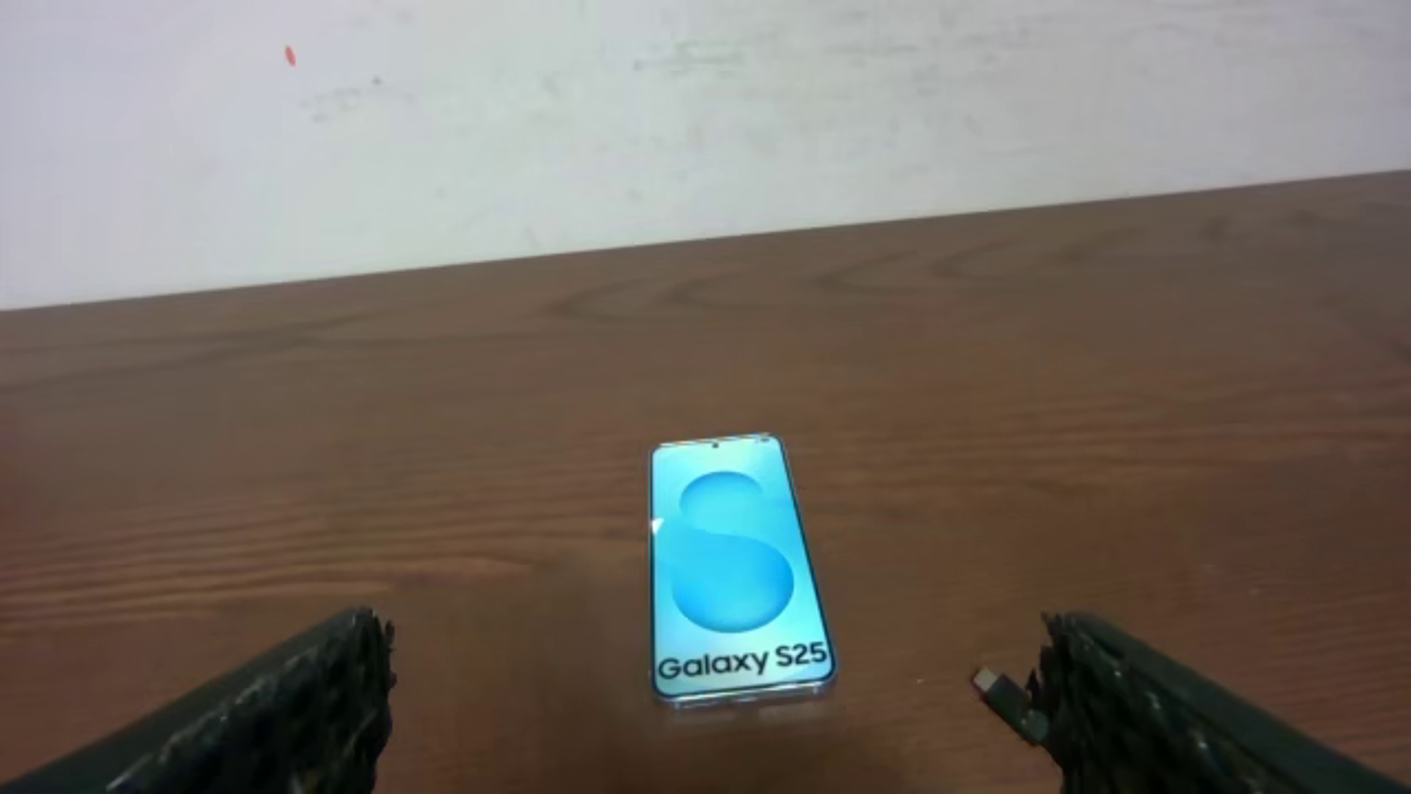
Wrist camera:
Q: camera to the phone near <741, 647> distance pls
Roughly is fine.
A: About 27 centimetres.
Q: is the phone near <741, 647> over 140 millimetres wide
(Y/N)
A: N.
